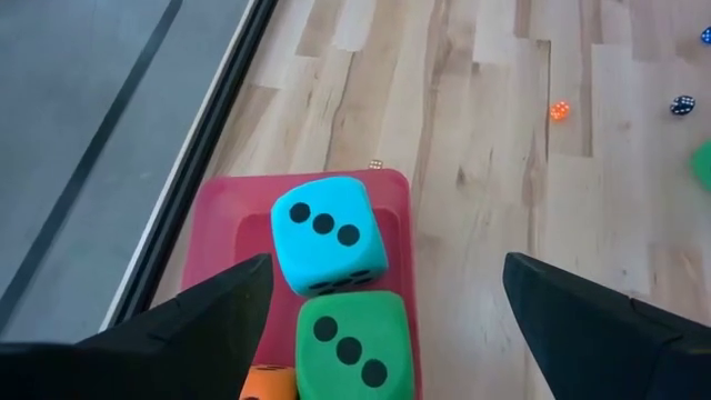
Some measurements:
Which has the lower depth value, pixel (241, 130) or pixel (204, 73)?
Pixel (241, 130).

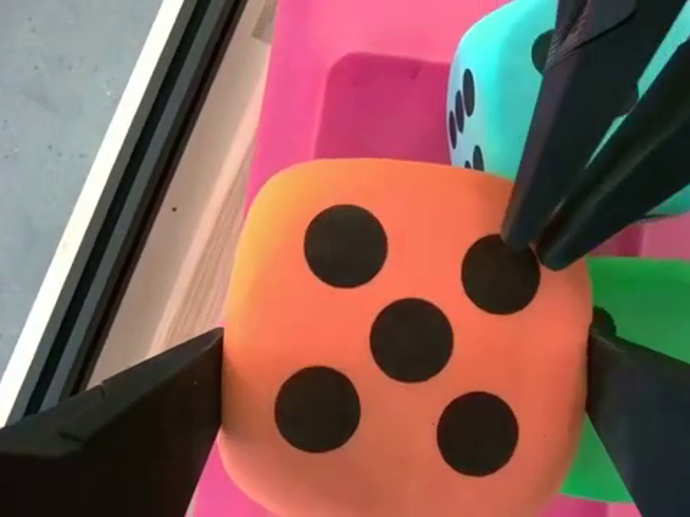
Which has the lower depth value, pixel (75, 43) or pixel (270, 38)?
Pixel (270, 38).

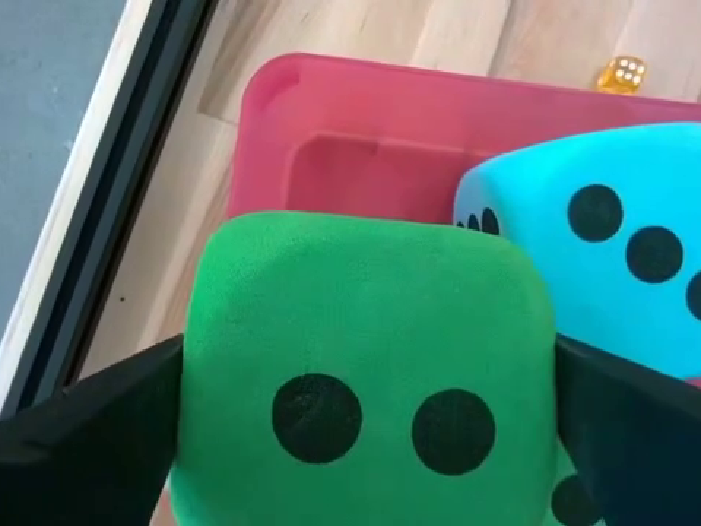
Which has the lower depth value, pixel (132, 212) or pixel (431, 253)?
Pixel (431, 253).

